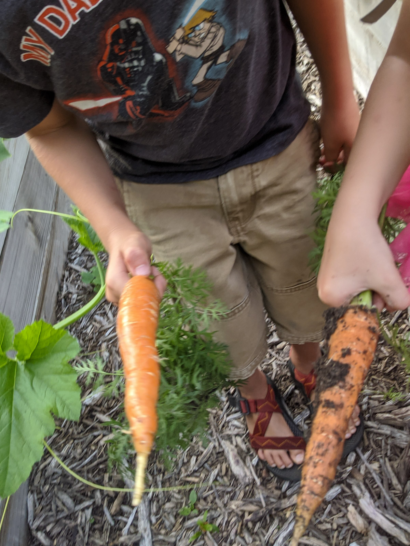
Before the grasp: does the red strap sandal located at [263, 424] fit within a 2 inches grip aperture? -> Nope
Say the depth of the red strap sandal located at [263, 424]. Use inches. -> About 36.1 inches from the camera.
